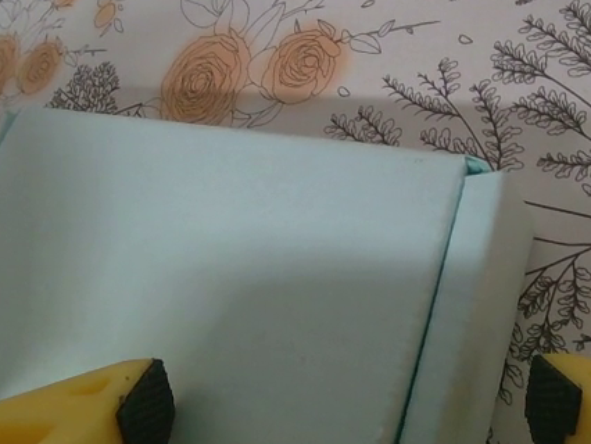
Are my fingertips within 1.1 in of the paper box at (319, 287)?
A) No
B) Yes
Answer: B)
